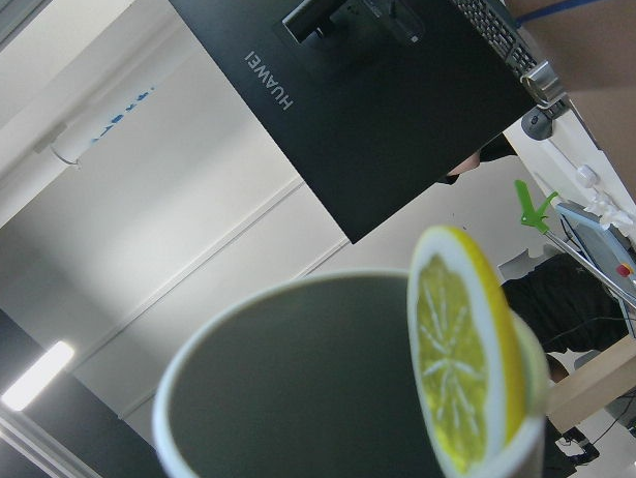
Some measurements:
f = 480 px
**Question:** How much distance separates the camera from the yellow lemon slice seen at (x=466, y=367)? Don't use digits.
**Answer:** twelve centimetres

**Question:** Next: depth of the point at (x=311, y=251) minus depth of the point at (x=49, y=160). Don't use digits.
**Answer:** forty-five centimetres

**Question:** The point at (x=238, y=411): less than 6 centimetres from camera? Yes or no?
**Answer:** no

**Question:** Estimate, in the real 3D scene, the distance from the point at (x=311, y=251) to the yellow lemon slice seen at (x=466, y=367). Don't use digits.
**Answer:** two hundred sixty centimetres

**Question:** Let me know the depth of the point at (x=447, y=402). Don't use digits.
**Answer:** thirteen centimetres

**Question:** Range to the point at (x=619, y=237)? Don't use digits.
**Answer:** one hundred six centimetres

